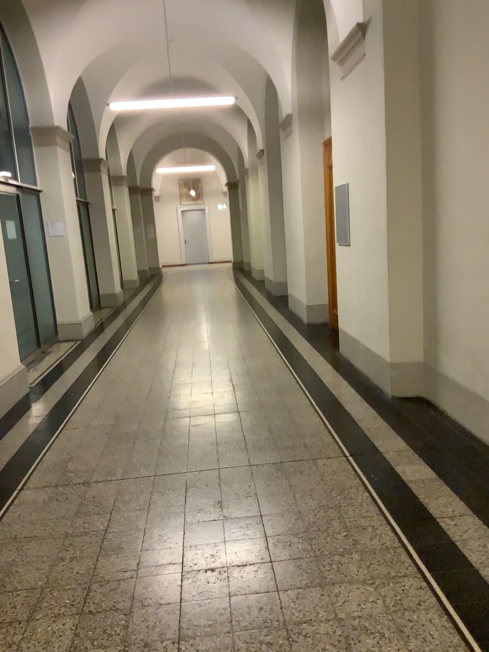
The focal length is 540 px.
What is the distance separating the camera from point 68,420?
442 cm

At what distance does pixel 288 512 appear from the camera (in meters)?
2.82

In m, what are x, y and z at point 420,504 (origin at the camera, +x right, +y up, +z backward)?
(0.91, -0.95, -2.79)

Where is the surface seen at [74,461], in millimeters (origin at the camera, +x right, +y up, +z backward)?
(-1132, -949, -3621)

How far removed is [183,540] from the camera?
2.63 m

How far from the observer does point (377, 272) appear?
4676mm

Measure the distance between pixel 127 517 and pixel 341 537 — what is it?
1.12 meters

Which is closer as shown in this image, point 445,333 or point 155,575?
point 155,575

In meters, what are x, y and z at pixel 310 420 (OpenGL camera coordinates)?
(0.51, -0.76, -4.09)

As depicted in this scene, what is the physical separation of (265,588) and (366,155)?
3569 millimetres

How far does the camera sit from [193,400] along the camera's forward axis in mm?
4750

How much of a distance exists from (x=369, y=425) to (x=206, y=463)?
1.24m

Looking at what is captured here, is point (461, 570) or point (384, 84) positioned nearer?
point (461, 570)

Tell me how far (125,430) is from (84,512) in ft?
3.94

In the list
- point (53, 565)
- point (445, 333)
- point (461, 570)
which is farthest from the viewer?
point (445, 333)

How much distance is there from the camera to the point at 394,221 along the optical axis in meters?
4.25

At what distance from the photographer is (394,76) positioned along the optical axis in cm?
407

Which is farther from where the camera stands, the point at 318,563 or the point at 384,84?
the point at 384,84

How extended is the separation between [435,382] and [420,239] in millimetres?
1116

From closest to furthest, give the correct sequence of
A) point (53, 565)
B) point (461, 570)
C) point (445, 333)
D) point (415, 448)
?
point (461, 570) < point (53, 565) < point (415, 448) < point (445, 333)

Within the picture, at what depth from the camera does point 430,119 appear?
394 cm

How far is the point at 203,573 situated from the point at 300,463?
1157 millimetres

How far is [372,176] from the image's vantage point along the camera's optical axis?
15.0 ft
